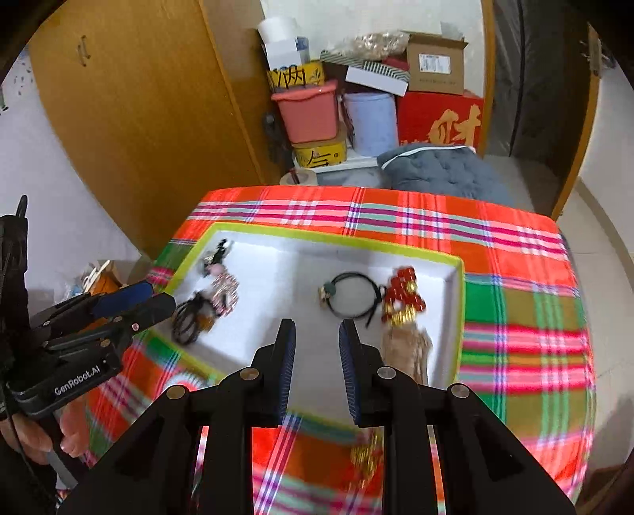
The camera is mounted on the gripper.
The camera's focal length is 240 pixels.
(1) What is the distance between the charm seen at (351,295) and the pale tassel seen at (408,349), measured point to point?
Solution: Close to 3.5 inches.
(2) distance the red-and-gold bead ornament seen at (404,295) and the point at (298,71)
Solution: I'd say 31.2 inches.
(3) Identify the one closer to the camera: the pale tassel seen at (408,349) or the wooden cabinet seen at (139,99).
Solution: The pale tassel is closer to the camera.
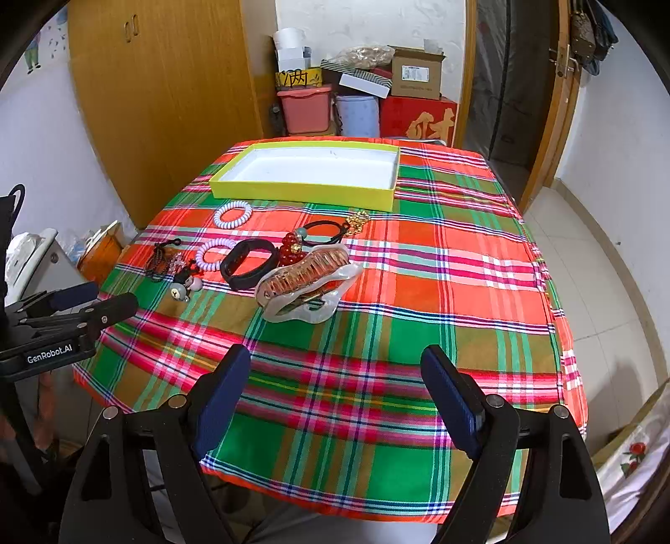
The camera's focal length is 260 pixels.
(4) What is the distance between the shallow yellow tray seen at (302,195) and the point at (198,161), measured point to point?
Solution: Close to 30.4 inches.
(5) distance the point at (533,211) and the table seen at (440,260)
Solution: I'd say 58.5 inches.
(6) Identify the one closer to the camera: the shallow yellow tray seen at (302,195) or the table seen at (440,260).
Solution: The table is closer to the camera.
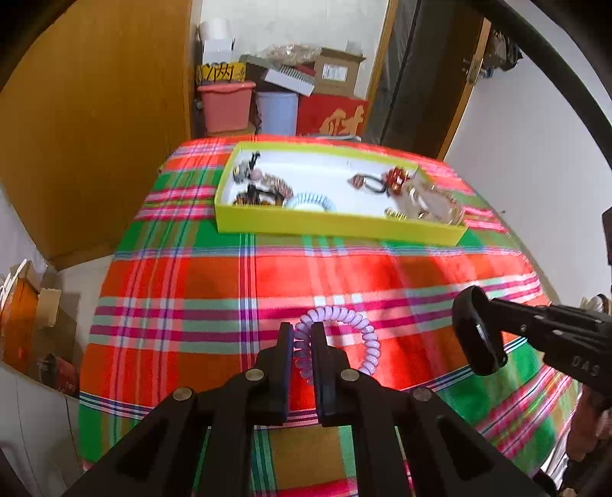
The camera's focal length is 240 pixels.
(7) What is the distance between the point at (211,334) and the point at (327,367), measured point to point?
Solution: Close to 3.9 inches.
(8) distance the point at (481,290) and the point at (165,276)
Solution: I'd say 9.9 inches.
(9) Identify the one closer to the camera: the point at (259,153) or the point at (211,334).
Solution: The point at (211,334) is closer to the camera.
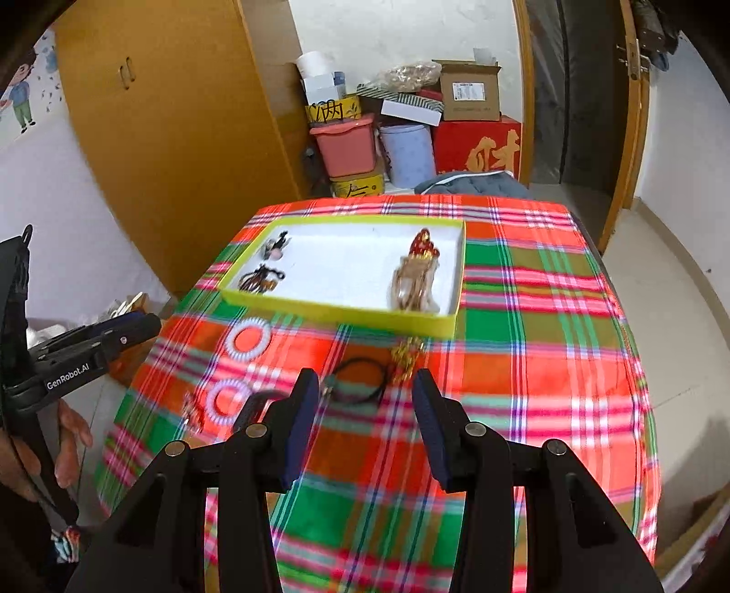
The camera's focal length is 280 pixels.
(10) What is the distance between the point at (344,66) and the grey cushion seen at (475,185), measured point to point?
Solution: Close to 29.5 inches.
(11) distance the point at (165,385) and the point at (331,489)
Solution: I'd say 9.3 inches.
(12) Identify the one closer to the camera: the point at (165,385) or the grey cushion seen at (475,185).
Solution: The point at (165,385) is closer to the camera.
